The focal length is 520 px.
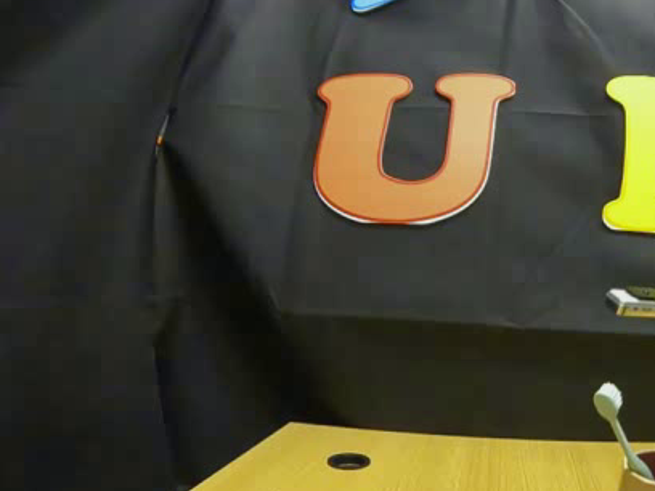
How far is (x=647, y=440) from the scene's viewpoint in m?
0.543

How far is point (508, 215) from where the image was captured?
0.660 m

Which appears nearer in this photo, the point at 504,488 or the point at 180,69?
the point at 504,488

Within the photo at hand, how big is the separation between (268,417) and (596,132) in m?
0.670

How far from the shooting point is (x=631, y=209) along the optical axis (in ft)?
2.001

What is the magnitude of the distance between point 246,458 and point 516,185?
52.5cm

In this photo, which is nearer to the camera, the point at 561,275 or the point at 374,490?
the point at 374,490

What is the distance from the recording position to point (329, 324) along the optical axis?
69.6 cm

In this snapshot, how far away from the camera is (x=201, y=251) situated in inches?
30.12

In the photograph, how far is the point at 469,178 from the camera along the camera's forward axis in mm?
687

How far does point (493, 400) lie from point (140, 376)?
1.706 feet

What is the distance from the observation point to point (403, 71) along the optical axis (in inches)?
29.87

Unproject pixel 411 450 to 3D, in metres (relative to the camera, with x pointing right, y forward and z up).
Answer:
(0.093, 0.578, -0.282)

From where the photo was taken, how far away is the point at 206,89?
0.821m

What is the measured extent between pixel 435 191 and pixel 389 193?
64 mm

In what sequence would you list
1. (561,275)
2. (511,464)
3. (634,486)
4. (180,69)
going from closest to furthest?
(634,486)
(511,464)
(561,275)
(180,69)

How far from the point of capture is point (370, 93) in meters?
0.760

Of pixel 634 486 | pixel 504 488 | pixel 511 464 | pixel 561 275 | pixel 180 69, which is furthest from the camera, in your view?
pixel 180 69

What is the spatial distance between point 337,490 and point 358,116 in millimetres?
570

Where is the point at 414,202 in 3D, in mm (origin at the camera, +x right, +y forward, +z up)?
(116, 700, 66)

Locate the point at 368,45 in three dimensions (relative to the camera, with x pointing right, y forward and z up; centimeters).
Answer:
(3.5, 78.8, 36.8)

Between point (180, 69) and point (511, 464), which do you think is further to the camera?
point (180, 69)

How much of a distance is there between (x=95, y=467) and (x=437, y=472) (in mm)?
504
